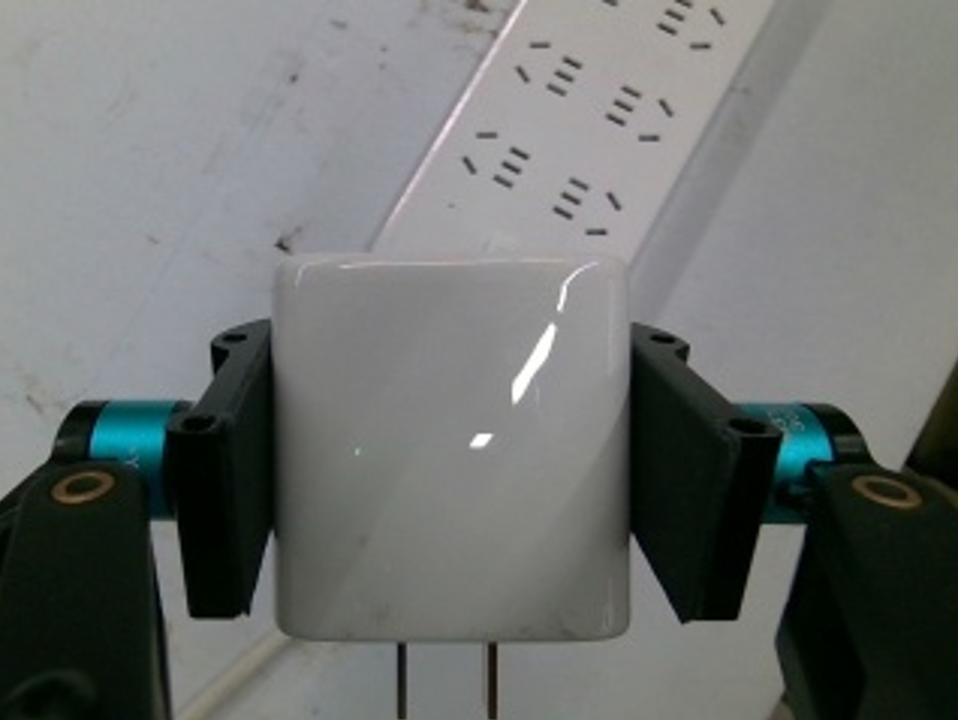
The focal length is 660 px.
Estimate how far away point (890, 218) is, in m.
0.26
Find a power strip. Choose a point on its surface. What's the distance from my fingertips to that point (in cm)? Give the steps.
Where the fingertips would meet: pixel (438, 404), depth ~ 11.4 cm
Power strip: pixel (558, 158), depth ~ 24.7 cm
Forward = object depth - fingertip depth = 24.7 - 11.4 = 13.3 cm
Right of the fingertips ~ 5.7 cm
Down from the fingertips ~ -8.4 cm
Distance = sqrt(forward**2 + right**2 + down**2) = sqrt(13.3**2 + 5.7**2 + (-8.4)**2) = 16.7 cm
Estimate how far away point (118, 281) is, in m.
0.28
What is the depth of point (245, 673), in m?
0.26
